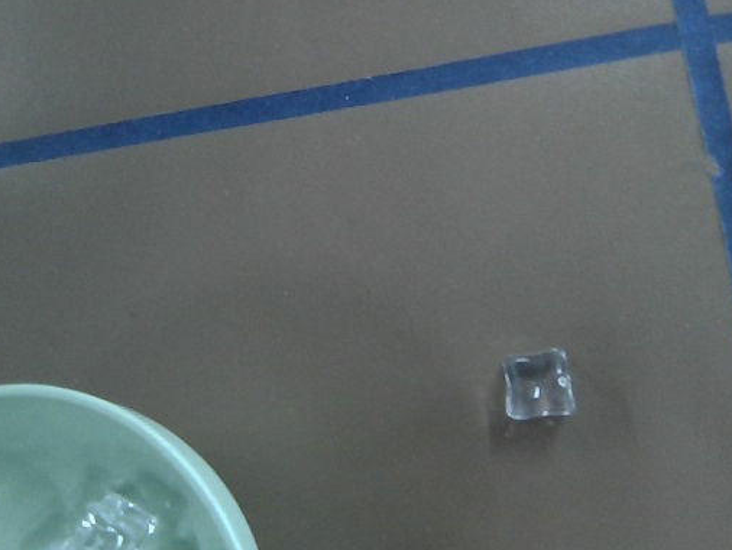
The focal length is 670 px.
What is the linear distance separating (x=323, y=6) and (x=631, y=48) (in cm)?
10.6

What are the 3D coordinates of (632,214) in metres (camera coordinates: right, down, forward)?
(0.084, -0.019, 0.215)

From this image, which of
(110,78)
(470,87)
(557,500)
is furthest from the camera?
(110,78)

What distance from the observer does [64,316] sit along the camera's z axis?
238mm

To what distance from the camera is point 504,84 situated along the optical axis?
8.92 inches

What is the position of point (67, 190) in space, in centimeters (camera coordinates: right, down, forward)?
(-11.2, -3.2, 24.5)

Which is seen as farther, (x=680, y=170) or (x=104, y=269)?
(x=104, y=269)

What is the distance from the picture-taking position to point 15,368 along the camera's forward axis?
23.8 cm

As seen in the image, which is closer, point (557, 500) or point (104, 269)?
point (557, 500)

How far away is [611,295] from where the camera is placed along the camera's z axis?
0.21m

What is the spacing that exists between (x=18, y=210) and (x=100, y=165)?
0.120ft

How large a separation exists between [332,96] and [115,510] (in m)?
0.16

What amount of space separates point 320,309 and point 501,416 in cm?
6.7

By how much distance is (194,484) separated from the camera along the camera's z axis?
17.1 centimetres

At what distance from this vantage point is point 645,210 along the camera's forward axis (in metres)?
0.21

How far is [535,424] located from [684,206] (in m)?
0.08

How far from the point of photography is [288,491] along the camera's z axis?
0.22 metres

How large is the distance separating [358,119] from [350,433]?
0.11 metres

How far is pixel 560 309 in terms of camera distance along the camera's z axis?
21.5 cm

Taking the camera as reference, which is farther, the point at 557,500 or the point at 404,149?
the point at 404,149

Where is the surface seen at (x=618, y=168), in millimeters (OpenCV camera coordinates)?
(81, -34, 218)

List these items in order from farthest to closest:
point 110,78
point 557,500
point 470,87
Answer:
point 110,78 > point 470,87 > point 557,500

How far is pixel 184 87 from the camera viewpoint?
0.799 ft
